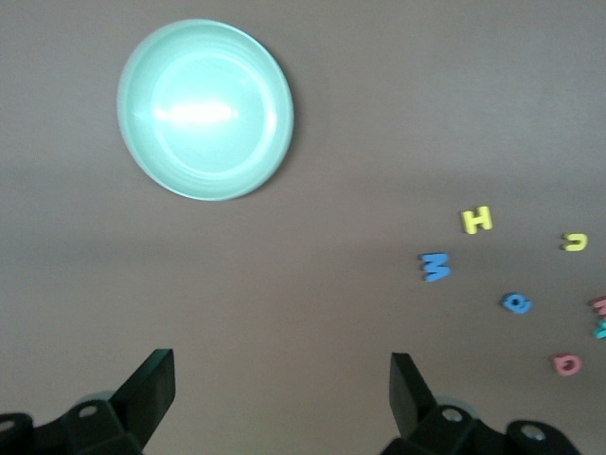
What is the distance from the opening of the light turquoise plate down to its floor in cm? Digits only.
2.2

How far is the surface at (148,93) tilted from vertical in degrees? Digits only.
67

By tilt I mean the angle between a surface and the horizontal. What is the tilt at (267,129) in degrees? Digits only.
20

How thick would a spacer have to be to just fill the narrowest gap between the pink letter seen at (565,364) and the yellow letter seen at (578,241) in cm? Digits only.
15.2

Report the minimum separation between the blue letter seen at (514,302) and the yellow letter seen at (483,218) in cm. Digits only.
9.9

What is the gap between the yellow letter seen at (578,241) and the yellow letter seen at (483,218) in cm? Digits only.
10.0

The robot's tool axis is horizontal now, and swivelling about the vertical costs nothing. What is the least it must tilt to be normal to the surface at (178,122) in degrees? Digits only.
88

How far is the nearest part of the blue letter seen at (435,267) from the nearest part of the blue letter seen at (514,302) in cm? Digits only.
8.6

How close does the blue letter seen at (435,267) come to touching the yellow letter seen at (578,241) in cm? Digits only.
14.9

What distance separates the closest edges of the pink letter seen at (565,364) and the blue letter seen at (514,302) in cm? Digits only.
8.9

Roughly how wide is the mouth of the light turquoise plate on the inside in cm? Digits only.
19.1

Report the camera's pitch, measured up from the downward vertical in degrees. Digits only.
13

